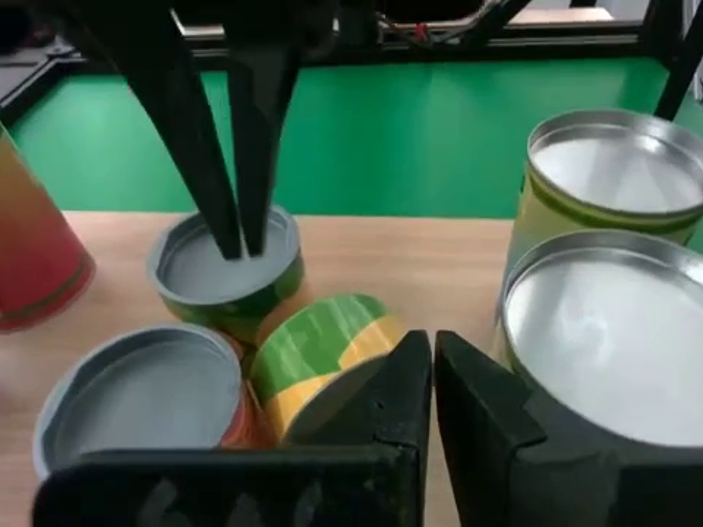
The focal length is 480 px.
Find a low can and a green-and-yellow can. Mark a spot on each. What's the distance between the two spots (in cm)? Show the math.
Low can: pixel (153, 395), depth ≈ 16.3 cm
Green-and-yellow can: pixel (624, 173), depth ≈ 17.0 cm
Offset in the image plane ≈ 18.4 cm
Depth offset = 17.0 - 16.3 = 0.7 cm
Straight-line distance = sqrt(offset in the image plane^2 + depth offset^2) = sqrt(18.4^2 + 0.7^2) = 18.4 cm
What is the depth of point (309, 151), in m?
0.440
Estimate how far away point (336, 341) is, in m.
0.160
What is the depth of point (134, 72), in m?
0.114
